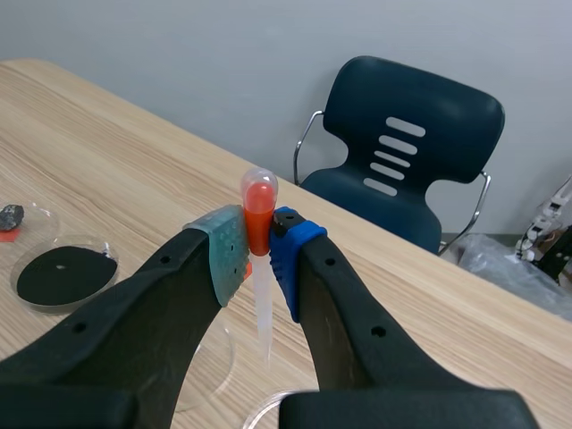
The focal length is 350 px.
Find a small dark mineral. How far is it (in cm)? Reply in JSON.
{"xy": [12, 214], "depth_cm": 35.5}
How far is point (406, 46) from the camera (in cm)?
94.8
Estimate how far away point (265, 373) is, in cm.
30.3
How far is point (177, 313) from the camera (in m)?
0.082
